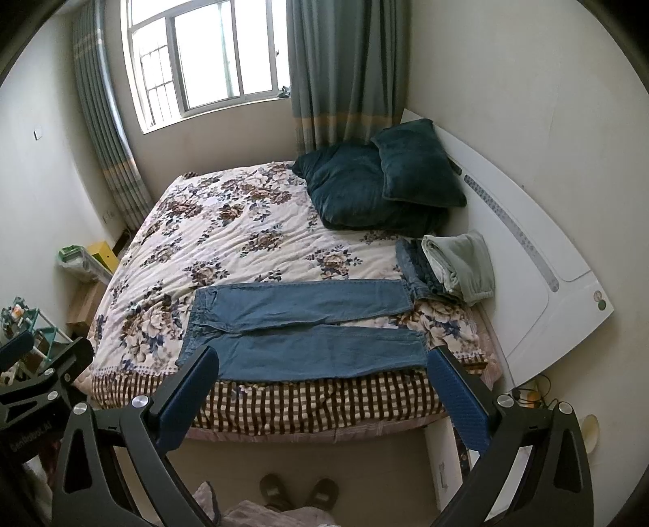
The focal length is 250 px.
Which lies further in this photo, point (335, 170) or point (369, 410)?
point (335, 170)

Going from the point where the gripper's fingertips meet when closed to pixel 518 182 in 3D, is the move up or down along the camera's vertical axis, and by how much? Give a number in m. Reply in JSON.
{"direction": "up", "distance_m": 0.373}

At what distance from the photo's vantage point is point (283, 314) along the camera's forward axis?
867 mm

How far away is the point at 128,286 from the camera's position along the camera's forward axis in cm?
97.2

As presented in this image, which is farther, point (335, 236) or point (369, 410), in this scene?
point (335, 236)

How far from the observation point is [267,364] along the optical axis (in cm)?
74.5

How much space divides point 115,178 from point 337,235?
7.209ft

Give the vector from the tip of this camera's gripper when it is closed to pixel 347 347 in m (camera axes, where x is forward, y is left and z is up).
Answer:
(0.651, -0.081, -0.196)

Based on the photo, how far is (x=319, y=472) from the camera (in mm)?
840

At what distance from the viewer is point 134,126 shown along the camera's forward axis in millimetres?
1469

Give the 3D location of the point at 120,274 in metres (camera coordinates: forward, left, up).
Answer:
(1.044, 1.092, 0.001)

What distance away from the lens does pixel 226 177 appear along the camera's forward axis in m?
1.623

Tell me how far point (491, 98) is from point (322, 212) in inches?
38.36

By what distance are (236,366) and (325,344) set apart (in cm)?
29.6

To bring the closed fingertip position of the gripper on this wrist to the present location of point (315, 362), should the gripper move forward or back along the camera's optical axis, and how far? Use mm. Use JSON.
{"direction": "forward", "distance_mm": 616}

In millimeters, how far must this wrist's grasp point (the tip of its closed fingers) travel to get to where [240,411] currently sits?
663

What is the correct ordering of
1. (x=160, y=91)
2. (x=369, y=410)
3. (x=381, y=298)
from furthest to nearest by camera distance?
(x=160, y=91)
(x=381, y=298)
(x=369, y=410)

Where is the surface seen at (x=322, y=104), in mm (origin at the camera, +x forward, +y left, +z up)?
(1529, -3, 1242)

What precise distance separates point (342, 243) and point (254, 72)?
1630mm

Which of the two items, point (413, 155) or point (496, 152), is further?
point (413, 155)

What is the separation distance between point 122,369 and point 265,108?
6.261 feet

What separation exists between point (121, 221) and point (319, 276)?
2375 mm

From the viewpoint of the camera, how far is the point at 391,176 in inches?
40.34

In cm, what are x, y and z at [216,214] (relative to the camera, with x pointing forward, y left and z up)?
(131.4, 59.8, 34.2)

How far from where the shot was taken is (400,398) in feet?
2.140

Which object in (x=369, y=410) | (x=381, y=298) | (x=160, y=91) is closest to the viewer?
(x=369, y=410)

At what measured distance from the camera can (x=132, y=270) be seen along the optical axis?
104.6cm
